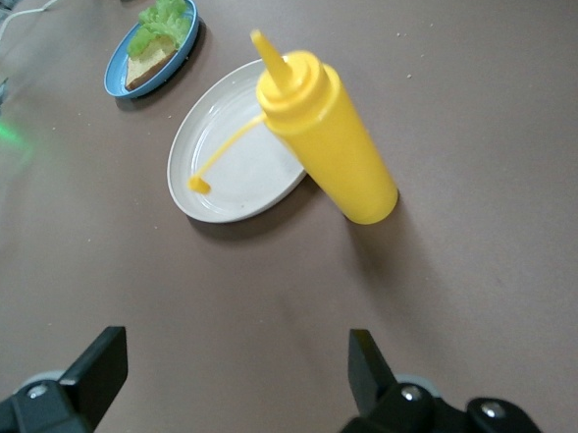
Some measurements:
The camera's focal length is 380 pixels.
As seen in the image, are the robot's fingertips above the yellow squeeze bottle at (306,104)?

no

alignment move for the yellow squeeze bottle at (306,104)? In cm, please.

right 3 cm / up 10 cm

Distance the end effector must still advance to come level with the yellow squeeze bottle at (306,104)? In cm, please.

4 cm

